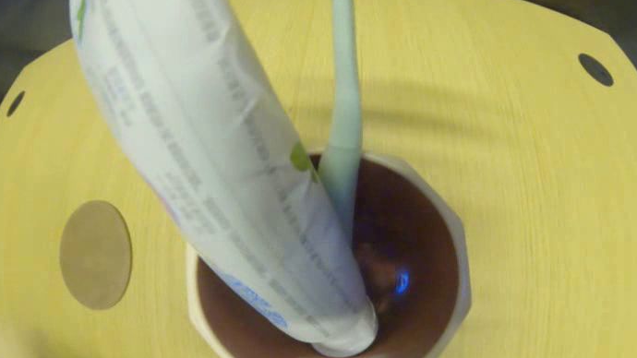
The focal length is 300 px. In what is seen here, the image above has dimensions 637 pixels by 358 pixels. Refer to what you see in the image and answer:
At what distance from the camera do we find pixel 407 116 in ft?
0.632

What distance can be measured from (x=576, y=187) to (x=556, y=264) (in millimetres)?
72

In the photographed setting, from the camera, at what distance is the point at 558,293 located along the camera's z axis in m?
0.141

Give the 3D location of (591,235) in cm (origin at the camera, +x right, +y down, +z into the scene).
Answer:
(21.0, 4.2, 15.0)

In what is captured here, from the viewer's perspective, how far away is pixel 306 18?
0.234 m

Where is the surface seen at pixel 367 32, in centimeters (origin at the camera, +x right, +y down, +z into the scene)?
(3.8, -14.4, 22.2)

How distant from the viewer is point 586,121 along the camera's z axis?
181 millimetres

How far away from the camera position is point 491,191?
0.170 meters

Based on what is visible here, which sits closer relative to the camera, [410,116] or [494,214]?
[494,214]

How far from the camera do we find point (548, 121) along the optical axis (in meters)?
0.184

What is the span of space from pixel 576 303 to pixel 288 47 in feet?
1.059

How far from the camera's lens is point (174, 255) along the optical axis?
6.87 inches

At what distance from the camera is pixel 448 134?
0.186 metres

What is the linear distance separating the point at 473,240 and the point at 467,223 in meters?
0.013

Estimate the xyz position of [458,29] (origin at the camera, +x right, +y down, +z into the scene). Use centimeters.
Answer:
(12.3, -16.3, 22.0)

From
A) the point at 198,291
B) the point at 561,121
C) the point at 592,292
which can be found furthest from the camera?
the point at 561,121

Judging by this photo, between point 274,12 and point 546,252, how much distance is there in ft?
1.065

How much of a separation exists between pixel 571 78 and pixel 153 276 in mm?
414

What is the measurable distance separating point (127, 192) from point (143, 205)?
0.072 feet

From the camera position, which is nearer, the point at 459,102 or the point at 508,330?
the point at 508,330

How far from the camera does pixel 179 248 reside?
0.176 meters

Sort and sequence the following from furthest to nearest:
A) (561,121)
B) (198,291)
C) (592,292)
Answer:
1. (561,121)
2. (592,292)
3. (198,291)
